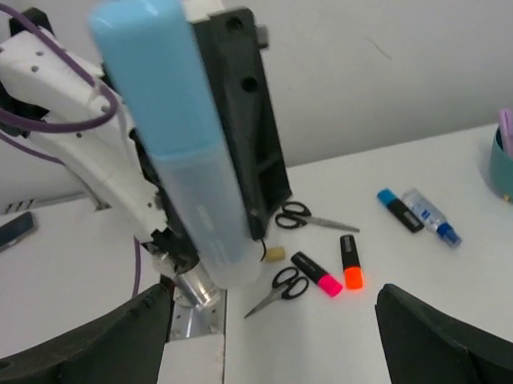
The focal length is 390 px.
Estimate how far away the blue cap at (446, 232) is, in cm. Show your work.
Physical size ~ 4.0 cm
Edges: (439, 225), (458, 244)
Size in the image = sqrt((458 - 439)**2 + (244 - 225)**2) = 27 px
Depth = focal length * physical size / size in the image = 390 * 4.0 / 27 = 57.8 cm
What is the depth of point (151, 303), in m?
0.126
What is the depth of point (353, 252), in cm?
63.1
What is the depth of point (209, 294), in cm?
63.1
